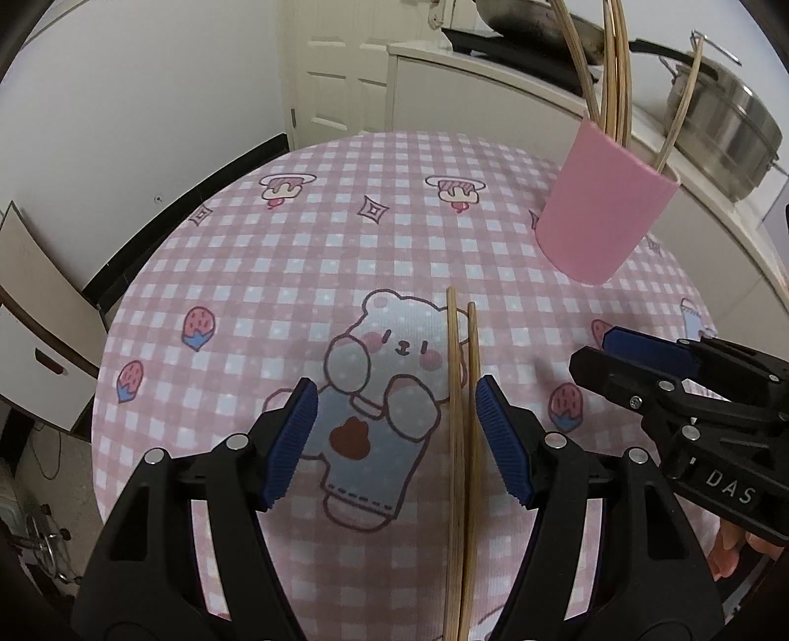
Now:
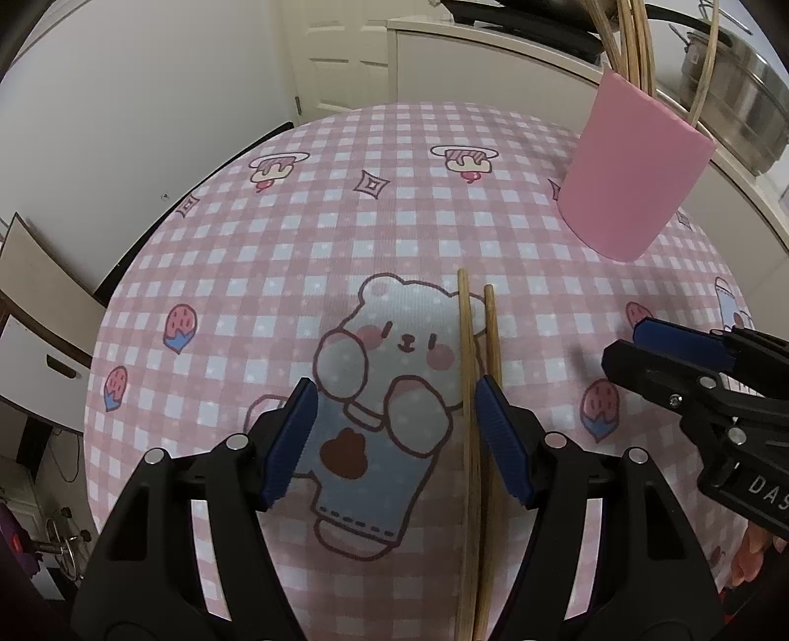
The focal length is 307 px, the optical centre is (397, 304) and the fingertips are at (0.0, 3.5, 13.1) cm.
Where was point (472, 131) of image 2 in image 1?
[463, 163]
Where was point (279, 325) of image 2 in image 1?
[293, 329]
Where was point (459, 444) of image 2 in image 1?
[446, 431]
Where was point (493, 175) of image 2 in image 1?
[479, 206]
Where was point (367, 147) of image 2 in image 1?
[369, 174]
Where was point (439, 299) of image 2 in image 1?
[430, 312]
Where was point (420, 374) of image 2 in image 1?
[414, 373]
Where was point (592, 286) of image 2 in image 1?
[562, 305]
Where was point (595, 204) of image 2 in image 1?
[567, 234]
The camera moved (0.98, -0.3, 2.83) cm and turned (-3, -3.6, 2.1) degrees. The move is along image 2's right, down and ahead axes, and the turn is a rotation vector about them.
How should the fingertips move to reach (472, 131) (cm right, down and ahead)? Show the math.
In image 1: (463, 163)
Lens distortion: too large to triangulate
Depth by eye ≈ 23.4 cm
Right of the camera ≈ 6.6 cm
Down from the camera ≈ -15.3 cm
Offset = (right, down, depth) − fingertips = (6.6, -15.3, 23.4) − (0.0, 3.5, 13.1) = (6.6, -18.8, 10.3) cm
Between the fingers? no
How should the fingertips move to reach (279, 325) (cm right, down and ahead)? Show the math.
In image 1: (293, 329)
Lens distortion: small
Without the rotation = (293, 329) rotated by (3, 3.6, -2.1) degrees = (315, 316)
Parallax in x = 315 − 279 = 36 px
Pixels from centre = 315 − 397 = -82 px
Depth = (focal length × move right − pixels from centre × move ahead) / parallax = (307 × 0.98 − (-82) × 2.83) / 36 = (300.86 − (-232.06)) / 36 = 532.92 / 36 = 14.8 cm
Right of the camera ≈ -6.0 cm
Down from the camera ≈ 1.1 cm
Offset = (right, down, depth) − fingertips = (-6.0, 1.1, 14.8) − (0.0, 3.5, 13.1) = (-6.0, -2.4, 1.7) cm
Between the fingers? no
